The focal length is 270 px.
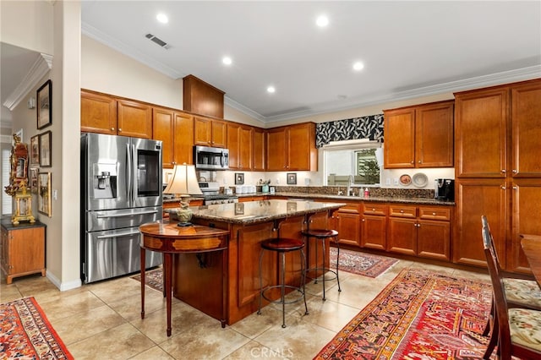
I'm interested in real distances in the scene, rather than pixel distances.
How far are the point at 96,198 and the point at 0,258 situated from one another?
193 cm

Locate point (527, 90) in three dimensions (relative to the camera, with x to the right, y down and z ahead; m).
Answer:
(3.24, -1.14, 3.47)

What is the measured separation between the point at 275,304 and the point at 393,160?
10.9 feet

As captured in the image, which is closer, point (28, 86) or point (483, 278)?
point (483, 278)

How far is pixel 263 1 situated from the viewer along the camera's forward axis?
3.28m

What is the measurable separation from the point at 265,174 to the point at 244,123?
4.62 ft

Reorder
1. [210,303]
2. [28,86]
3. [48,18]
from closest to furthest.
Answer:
1. [210,303]
2. [48,18]
3. [28,86]

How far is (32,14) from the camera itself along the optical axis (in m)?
3.31

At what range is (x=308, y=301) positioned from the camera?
291 centimetres

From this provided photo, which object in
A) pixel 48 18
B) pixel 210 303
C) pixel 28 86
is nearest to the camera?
pixel 210 303

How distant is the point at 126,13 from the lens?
3.80 metres

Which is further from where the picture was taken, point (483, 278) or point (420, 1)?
point (483, 278)

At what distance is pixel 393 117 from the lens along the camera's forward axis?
4793 mm

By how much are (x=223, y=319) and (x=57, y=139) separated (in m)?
2.95

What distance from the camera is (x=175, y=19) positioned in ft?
12.5

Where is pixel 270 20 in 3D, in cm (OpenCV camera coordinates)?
(1, -207, 357)

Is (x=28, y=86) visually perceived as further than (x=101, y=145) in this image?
Yes

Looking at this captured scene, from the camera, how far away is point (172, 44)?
4395 millimetres

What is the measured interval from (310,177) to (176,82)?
3.49 metres

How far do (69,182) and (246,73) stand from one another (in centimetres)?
330

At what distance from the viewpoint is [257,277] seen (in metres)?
2.68

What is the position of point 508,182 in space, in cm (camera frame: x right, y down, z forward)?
(310, 4, 358)

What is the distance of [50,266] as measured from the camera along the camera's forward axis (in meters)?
3.54
